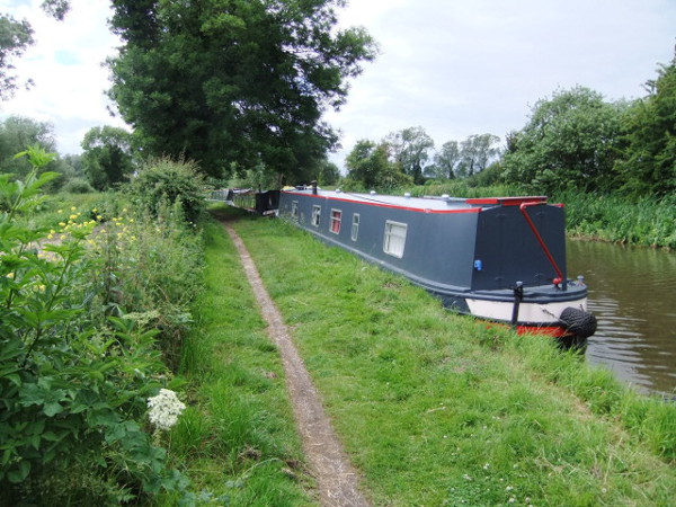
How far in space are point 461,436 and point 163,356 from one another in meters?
2.81

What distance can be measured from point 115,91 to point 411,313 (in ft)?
57.7

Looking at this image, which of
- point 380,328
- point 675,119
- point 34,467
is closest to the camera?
point 34,467

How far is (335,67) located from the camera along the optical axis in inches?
846

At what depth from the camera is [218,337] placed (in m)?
5.77

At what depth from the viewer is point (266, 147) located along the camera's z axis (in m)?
20.7

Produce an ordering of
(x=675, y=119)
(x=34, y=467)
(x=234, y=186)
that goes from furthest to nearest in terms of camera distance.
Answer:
(x=234, y=186)
(x=675, y=119)
(x=34, y=467)

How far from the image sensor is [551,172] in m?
27.8

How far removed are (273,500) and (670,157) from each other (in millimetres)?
25360

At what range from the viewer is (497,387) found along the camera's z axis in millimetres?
4605

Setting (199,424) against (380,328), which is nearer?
(199,424)

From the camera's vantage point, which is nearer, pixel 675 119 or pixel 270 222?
pixel 270 222

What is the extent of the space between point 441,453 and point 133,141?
21.3 meters

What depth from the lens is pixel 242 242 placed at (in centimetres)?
1456

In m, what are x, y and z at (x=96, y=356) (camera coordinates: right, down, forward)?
(-1.19, 0.51, 2.29)

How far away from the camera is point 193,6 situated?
19.2m

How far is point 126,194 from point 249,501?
33.5ft

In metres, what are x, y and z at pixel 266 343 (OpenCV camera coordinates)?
(-0.90, 1.13, 5.88)

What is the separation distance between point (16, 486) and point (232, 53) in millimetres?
20112

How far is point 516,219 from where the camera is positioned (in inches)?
292

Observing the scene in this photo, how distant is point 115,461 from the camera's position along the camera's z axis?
2.58m

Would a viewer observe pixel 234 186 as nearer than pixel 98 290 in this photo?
No

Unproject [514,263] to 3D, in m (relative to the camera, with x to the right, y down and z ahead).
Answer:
(2.83, 0.15, 7.47)
